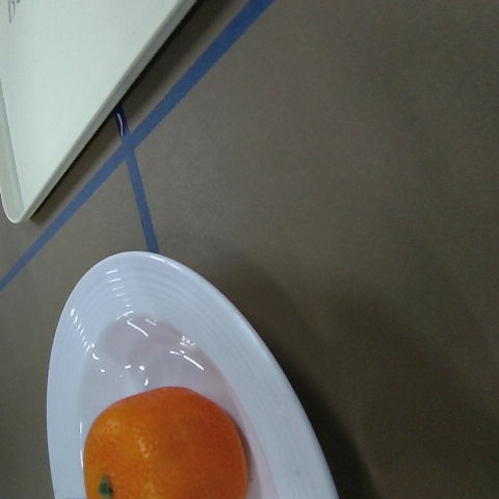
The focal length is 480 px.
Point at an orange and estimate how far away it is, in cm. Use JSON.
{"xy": [165, 442], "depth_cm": 18.9}
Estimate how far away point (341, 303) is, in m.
0.175
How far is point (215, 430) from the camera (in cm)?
19.4
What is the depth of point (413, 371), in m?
0.155
